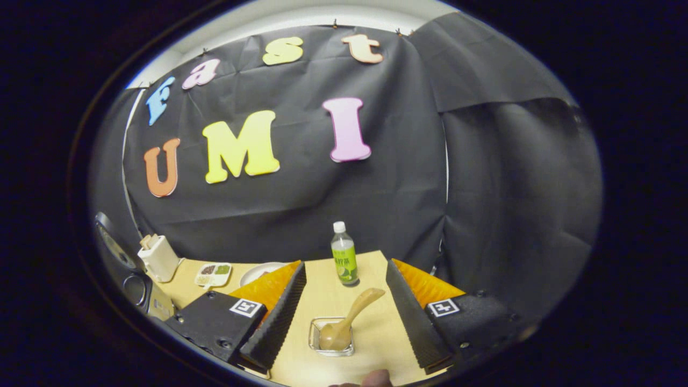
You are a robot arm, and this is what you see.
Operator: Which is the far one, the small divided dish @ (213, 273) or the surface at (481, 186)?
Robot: surface at (481, 186)
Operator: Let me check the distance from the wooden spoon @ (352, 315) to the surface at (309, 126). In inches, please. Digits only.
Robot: 28.2
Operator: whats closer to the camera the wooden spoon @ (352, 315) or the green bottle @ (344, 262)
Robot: wooden spoon
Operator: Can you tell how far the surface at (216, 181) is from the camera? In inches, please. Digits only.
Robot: 23.5
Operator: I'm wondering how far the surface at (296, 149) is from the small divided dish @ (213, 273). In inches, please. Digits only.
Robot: 26.3
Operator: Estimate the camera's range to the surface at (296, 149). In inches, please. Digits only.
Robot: 25.8
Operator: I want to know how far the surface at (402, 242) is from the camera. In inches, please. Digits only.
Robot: 30.5
